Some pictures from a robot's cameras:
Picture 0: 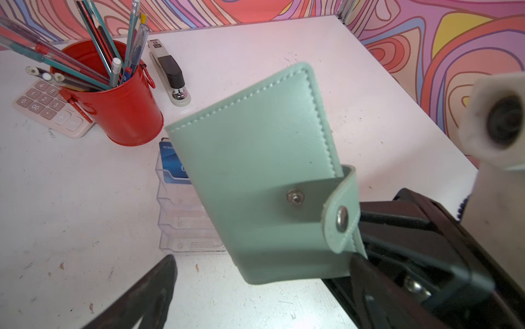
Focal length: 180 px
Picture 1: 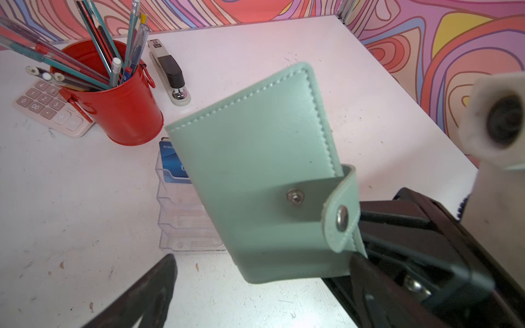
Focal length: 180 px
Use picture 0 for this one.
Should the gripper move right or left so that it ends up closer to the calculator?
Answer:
Left.
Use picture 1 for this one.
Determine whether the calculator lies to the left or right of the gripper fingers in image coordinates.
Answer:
Left.
